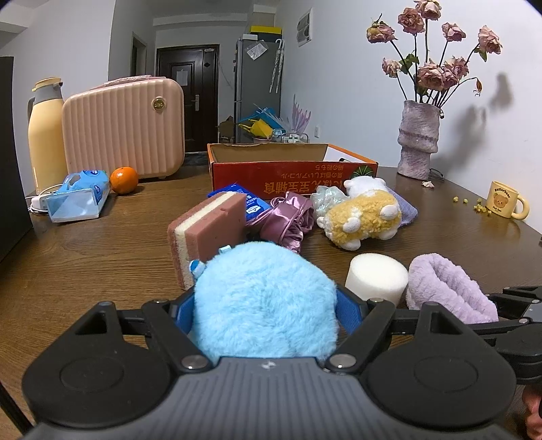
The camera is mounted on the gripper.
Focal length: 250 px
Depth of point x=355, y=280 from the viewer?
That's 22.0 cm.
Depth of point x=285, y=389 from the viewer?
That's 5.0 cm.
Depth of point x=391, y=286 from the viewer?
That's 19.8 cm.
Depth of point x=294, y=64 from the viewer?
That's 228.1 cm.
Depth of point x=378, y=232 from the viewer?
That's 29.5 cm.
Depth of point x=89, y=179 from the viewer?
That's 37.5 cm.
